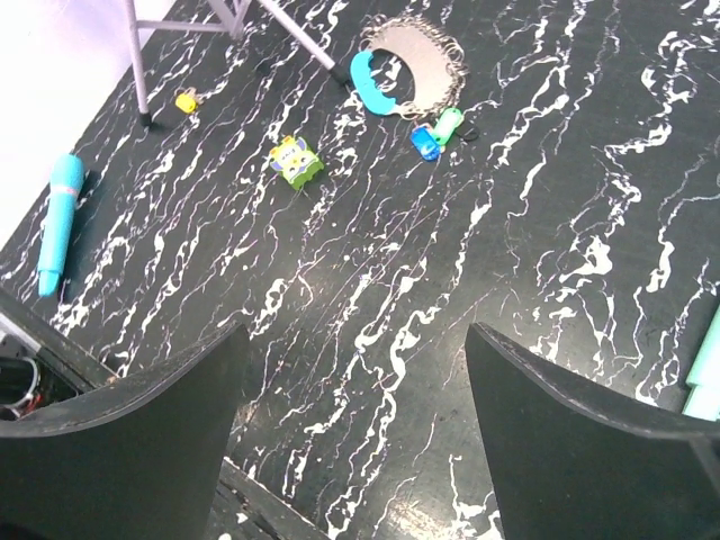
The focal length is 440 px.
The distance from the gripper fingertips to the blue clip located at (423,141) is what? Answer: 0.430 metres
